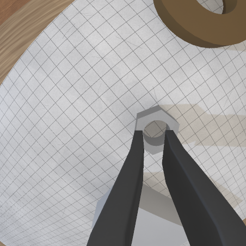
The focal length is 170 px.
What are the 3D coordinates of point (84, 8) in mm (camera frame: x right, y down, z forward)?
(-26, -74, 91)

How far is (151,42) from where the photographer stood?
9.6 cm

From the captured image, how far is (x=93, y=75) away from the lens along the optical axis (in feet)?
0.343

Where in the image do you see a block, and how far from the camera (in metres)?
[153,222], 0.103 metres

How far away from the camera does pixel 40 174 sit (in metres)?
0.132

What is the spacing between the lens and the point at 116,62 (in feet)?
0.332

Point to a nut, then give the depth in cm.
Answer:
(149, 116), 9.7 cm

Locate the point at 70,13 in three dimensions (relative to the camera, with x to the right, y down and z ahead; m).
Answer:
(-0.036, -0.072, 0.092)

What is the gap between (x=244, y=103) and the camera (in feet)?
0.340

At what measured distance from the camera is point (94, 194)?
0.134 m

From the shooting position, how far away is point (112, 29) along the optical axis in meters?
0.095

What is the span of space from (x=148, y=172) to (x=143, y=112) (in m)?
0.049

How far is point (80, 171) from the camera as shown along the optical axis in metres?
0.127

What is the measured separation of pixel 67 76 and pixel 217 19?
9.9cm

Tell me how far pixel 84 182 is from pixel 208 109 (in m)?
0.110
